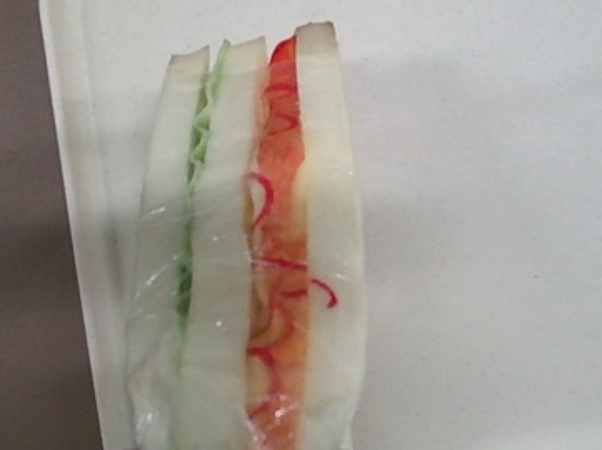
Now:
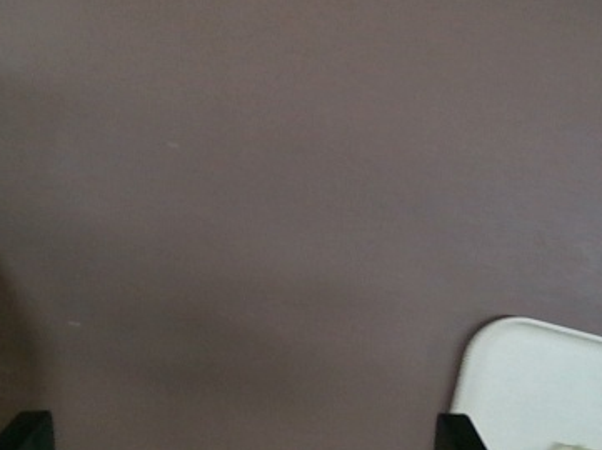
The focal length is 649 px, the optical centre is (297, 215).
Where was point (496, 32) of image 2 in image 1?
out of view
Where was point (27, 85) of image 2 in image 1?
out of view
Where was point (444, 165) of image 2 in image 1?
out of view
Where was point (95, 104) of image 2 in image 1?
out of view
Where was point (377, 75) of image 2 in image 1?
out of view
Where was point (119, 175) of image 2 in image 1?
out of view
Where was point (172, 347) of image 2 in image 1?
out of view
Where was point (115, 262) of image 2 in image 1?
out of view
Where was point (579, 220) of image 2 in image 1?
out of view
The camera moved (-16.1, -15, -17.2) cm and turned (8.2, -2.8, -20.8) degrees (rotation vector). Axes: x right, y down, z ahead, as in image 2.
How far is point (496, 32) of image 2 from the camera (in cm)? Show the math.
Match in image 1: out of view, so can't triangulate
Estimated depth ≈ 43.2 cm
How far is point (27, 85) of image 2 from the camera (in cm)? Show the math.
Match in image 1: out of view, so can't triangulate
Estimated depth ≈ 46.2 cm
